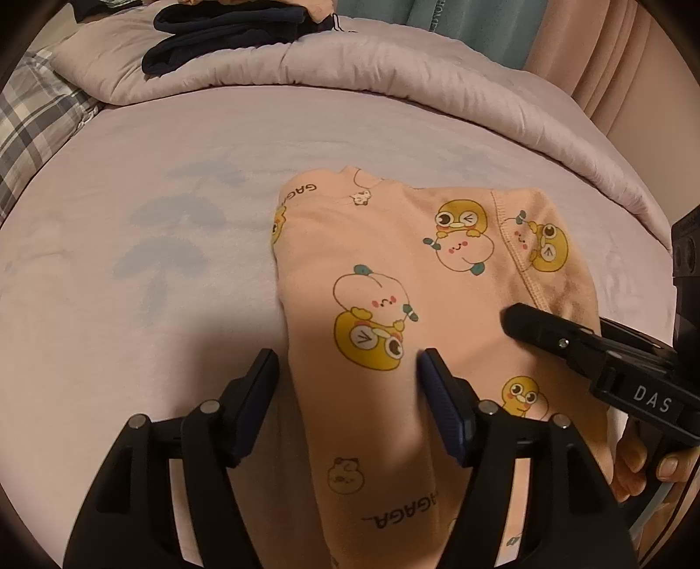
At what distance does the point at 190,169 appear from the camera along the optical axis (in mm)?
133

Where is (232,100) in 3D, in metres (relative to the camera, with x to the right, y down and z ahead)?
(-0.112, -0.177, 0.192)

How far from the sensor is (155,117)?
169mm

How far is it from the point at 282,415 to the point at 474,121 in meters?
0.313

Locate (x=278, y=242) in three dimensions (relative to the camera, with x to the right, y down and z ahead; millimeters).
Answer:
(-28, -17, 101)

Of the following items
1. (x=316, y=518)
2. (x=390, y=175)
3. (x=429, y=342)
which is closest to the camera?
(x=316, y=518)

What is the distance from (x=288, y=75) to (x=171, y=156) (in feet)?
0.510

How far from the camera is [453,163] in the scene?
17.8cm

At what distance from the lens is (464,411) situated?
6.2 centimetres

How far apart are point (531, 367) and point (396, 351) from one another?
0.060 metres

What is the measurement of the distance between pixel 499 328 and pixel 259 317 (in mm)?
95

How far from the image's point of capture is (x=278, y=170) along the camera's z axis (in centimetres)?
14.0

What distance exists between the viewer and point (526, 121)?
0.209 metres

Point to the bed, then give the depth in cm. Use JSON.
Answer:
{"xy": [218, 145], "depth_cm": 14.9}

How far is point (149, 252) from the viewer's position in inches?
3.91

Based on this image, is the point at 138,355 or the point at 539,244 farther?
the point at 539,244

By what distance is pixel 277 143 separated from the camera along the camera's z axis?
0.156 metres

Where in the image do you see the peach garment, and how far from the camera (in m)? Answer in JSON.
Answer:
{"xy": [393, 272], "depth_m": 0.097}

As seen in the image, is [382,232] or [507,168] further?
[507,168]
